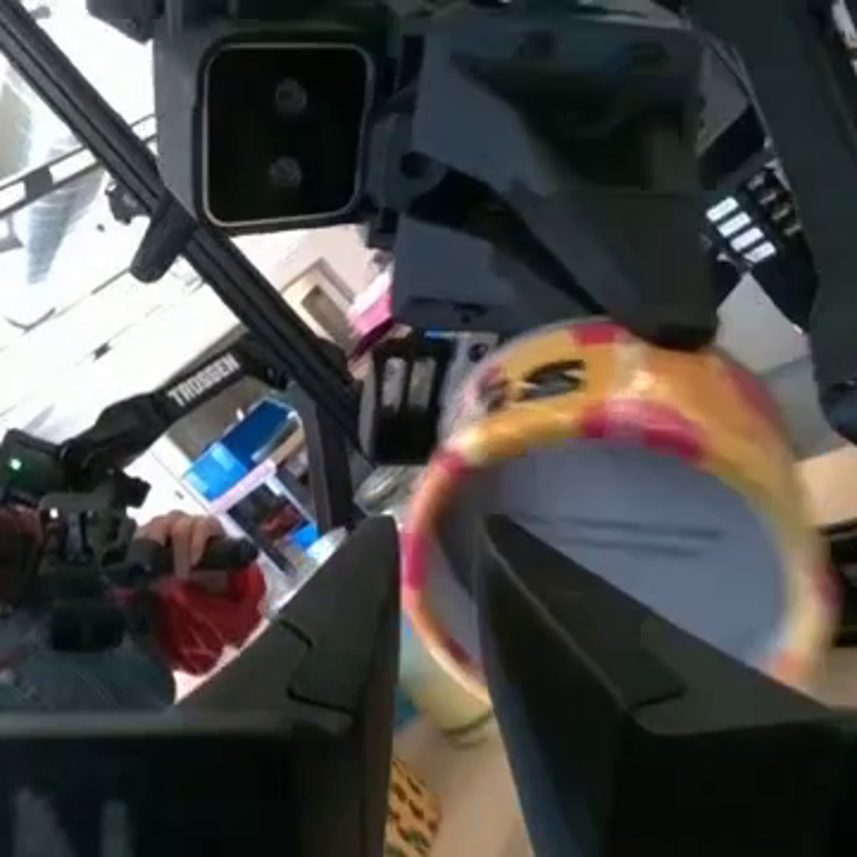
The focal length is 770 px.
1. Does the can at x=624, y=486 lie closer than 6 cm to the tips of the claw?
yes
